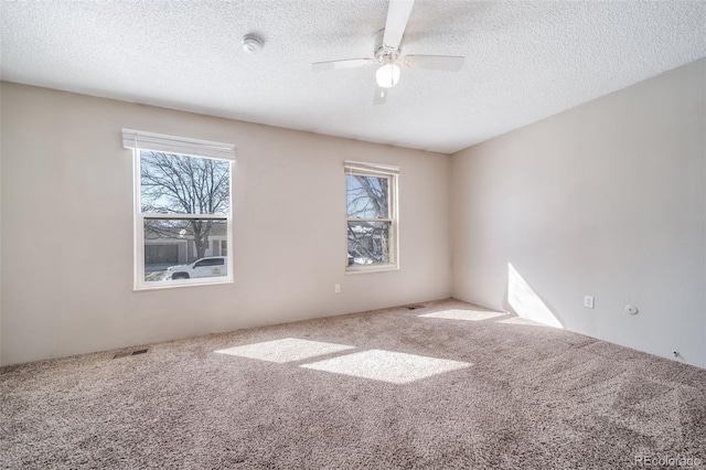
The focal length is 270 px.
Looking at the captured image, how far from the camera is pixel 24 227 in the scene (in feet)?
7.76

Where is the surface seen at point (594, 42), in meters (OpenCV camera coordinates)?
(1.70, -1.36, 1.93)

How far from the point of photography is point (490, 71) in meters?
2.27

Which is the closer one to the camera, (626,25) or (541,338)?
(626,25)

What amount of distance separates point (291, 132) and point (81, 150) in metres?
2.04

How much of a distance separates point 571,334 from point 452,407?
208 centimetres

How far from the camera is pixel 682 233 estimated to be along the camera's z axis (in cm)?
225

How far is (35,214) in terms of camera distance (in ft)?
7.87

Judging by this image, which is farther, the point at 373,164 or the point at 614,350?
the point at 373,164

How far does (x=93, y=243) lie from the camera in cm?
258

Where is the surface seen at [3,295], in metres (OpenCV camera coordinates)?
(-2.95, 0.51, 2.31)

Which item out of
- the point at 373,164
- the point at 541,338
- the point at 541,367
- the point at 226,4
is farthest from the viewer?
the point at 373,164

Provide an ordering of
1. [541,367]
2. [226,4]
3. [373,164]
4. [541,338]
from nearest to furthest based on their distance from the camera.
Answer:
[226,4]
[541,367]
[541,338]
[373,164]

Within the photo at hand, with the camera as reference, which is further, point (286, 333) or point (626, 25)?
point (286, 333)

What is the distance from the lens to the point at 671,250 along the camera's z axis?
231cm

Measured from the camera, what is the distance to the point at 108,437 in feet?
4.93

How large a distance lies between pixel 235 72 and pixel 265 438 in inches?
103

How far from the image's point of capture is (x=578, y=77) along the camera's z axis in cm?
238

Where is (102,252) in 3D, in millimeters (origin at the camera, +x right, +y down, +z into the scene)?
(-2398, 163, 2611)

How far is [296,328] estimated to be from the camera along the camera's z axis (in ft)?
10.4

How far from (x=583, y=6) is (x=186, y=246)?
3777mm

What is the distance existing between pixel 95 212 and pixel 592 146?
195 inches

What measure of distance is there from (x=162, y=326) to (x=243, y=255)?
1045 mm
